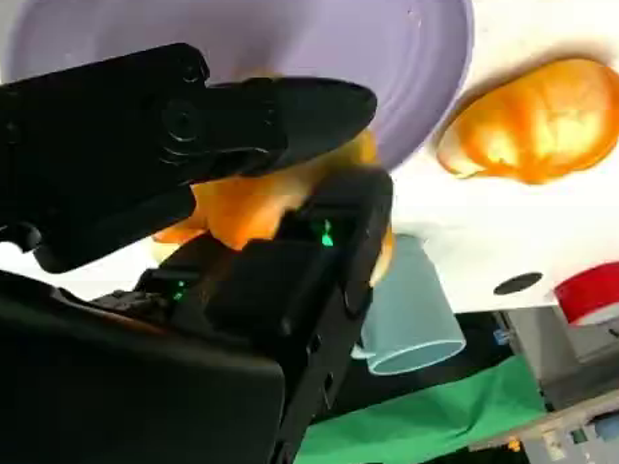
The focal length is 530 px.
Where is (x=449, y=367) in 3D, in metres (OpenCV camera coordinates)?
(0.275, 0.266, 1.029)

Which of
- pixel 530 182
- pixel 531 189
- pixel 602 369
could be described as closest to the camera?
pixel 530 182

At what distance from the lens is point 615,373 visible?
6.281ft

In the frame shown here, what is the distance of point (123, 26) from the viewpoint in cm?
20.4

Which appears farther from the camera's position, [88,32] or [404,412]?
[404,412]

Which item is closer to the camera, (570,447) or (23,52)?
(23,52)

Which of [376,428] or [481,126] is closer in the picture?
[481,126]

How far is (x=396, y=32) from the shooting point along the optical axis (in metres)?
0.237

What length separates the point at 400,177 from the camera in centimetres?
35.6

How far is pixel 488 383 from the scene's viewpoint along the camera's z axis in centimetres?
104.3

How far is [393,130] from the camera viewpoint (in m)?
0.284

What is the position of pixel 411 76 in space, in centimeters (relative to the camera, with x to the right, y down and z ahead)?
(5.0, -7.6, 26.0)

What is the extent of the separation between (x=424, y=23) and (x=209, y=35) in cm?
9.3

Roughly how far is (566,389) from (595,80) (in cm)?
207.7

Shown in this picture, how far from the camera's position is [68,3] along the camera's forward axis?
0.178 meters

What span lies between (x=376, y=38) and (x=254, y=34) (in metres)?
0.056

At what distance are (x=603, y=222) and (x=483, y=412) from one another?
0.629 m

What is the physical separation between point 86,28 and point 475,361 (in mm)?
1010

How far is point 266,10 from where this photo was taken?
21.6cm

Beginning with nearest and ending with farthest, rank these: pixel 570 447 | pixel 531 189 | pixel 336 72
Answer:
pixel 336 72 < pixel 531 189 < pixel 570 447

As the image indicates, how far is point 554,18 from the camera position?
26.0 cm

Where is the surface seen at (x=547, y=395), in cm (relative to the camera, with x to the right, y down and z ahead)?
(94.5, 65.0, 208.3)

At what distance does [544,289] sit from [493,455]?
12.758 feet
